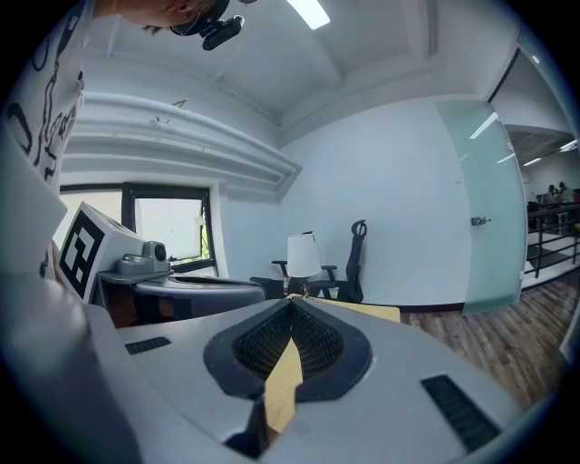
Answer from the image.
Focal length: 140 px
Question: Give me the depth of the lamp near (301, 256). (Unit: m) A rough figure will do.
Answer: Its depth is about 0.6m.

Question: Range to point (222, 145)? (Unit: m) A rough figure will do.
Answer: 1.1m from the camera.

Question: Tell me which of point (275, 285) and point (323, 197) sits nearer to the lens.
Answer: Going with point (275, 285).

